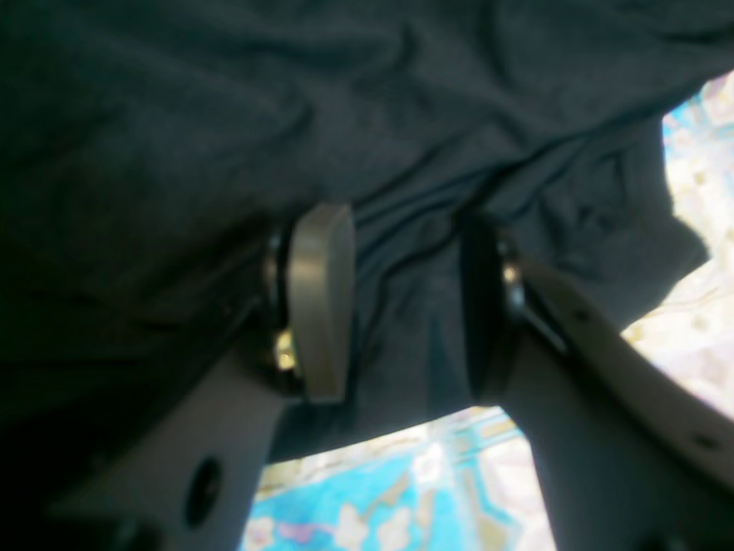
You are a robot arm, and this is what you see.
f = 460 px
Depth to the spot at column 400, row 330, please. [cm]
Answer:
18.9 centimetres from the camera.
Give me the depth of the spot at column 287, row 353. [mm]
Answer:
91 millimetres or so.
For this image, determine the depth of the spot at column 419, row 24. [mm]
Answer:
Close to 223 millimetres.
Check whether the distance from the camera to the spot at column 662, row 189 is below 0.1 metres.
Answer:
no
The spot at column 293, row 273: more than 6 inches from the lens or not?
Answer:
no
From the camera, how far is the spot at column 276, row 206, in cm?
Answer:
Roughly 19.5 centimetres from the viewpoint.
